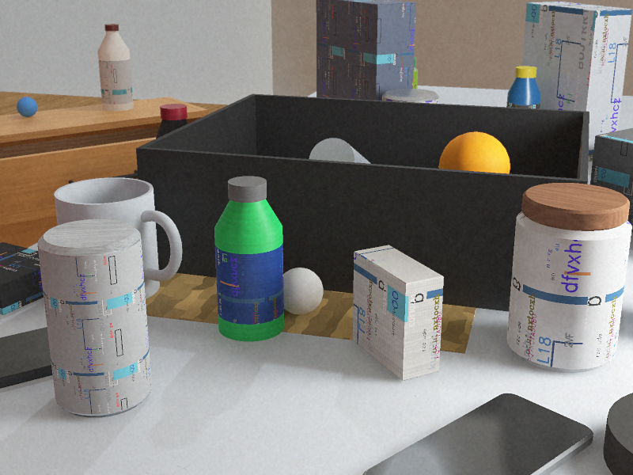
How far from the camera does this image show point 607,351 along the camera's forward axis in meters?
0.636

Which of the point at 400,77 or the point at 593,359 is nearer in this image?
the point at 593,359

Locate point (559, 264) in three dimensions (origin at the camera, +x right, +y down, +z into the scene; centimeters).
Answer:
(17.1, 1.9, 60.9)

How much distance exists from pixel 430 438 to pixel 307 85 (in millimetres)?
5309

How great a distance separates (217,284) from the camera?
0.688 metres

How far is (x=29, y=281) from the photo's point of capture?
75.6 cm

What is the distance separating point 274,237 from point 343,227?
0.107 meters

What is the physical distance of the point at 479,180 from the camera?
2.332ft

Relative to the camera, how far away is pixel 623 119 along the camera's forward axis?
1.508 m

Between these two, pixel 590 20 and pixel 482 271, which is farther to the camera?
pixel 590 20

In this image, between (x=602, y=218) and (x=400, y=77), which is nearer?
(x=602, y=218)

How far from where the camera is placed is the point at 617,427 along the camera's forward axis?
1.719ft

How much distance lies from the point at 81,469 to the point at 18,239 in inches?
49.66

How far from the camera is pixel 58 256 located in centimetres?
54.0

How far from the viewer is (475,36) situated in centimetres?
437.9

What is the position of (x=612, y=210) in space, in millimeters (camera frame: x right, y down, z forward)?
(206, -18, 600)

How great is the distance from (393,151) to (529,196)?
41.3 cm
